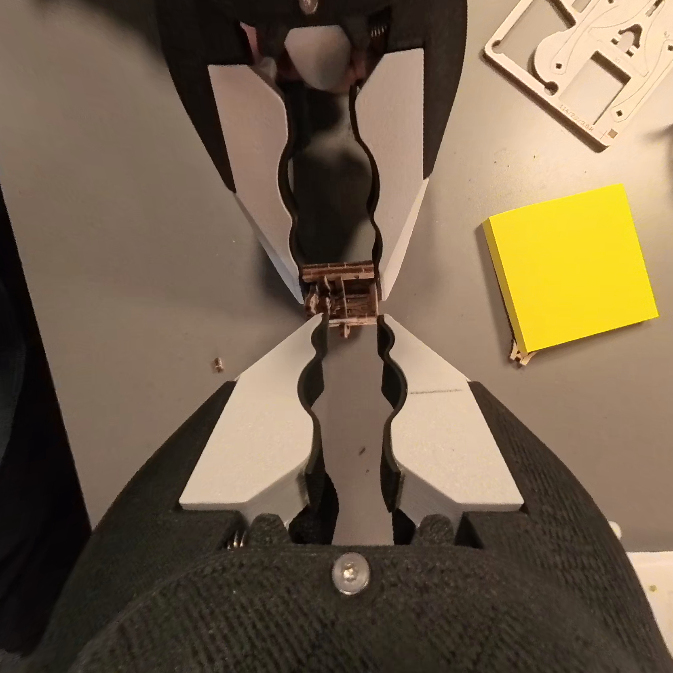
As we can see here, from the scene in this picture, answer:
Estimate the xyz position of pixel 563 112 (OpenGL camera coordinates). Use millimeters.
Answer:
(128, 125, -181)

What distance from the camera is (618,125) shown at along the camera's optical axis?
0.585 feet

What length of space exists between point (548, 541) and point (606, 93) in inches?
9.72

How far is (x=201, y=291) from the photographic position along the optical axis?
0.190 meters

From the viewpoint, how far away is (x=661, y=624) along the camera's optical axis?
16.0 centimetres

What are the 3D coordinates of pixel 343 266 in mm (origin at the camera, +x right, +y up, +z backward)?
(4, 33, -157)

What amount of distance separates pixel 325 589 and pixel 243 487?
2.7 cm

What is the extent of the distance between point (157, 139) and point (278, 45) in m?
0.117

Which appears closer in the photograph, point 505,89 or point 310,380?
point 310,380

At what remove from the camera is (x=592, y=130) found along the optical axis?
17.9cm

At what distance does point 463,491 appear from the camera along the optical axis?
64 millimetres

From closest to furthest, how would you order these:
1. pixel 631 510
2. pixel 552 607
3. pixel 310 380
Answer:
pixel 552 607 → pixel 310 380 → pixel 631 510

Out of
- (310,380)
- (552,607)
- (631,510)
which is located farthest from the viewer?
(631,510)

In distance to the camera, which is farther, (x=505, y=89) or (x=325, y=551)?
(x=505, y=89)

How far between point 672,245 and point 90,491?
14.10 inches

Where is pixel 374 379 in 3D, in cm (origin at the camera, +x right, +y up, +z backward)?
(2.2, -2.5, -18.3)

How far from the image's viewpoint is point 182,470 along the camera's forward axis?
0.071 metres

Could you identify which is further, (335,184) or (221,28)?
(335,184)

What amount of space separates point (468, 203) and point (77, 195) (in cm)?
22.2

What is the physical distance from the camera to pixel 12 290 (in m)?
0.277

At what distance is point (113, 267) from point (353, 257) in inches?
5.33

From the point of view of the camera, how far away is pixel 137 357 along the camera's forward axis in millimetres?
190

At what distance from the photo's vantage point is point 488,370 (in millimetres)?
180
